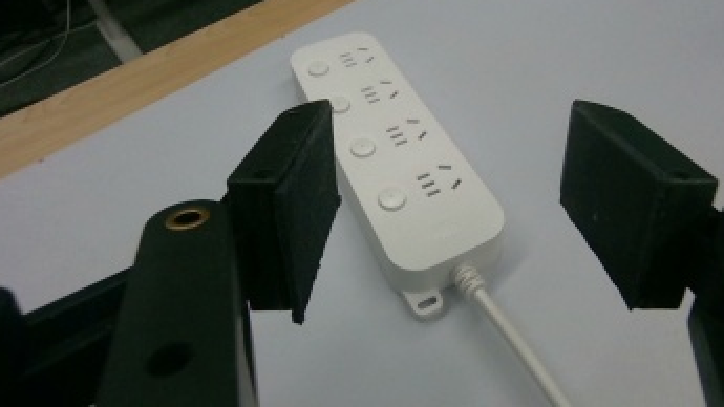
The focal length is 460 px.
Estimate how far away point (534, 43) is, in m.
0.40
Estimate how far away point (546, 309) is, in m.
0.24
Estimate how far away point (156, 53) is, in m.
0.43
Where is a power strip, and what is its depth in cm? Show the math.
Location: (395, 156)
Edges: (346, 180), (446, 133)
Span in the image = sqrt((446 - 346)^2 + (180 - 133)^2) = 110 px
Actual span ≈ 6.8 cm
Distance = focal length * actual span / span in the image = 460 * 6.8 / 110 = 28.4 cm
